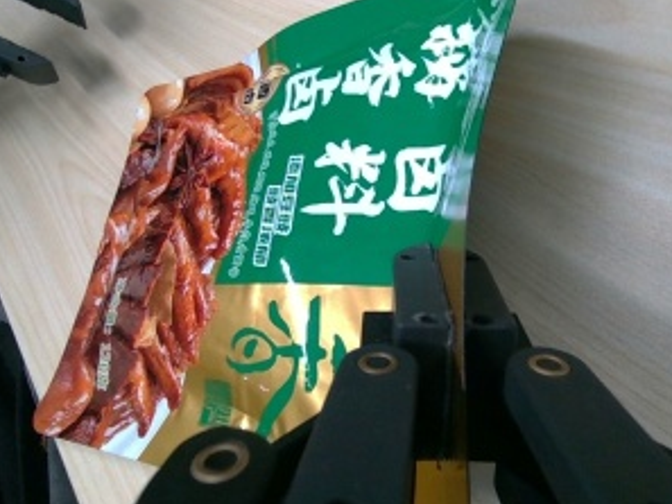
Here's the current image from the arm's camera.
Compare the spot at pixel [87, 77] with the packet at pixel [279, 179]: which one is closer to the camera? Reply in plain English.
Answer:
The packet at pixel [279, 179], by the look of it.
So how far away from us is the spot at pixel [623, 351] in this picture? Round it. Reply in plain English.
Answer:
It's roughly 10 cm from the lens.
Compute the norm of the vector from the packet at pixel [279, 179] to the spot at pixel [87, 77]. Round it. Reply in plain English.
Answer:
Around 22 cm.
